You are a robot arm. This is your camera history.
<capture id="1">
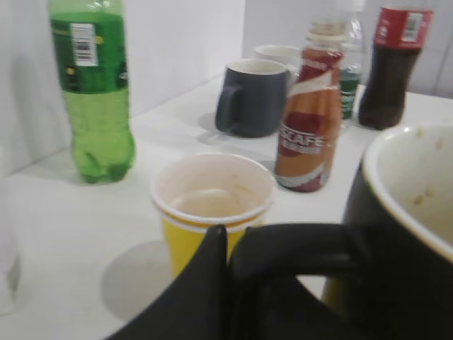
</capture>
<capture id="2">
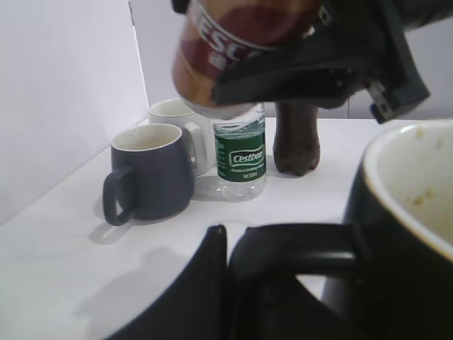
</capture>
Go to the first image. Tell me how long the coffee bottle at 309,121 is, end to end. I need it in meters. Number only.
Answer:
0.156
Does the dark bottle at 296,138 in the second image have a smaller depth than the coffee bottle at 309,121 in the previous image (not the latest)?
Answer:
No.
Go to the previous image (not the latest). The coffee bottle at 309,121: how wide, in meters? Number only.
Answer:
0.048
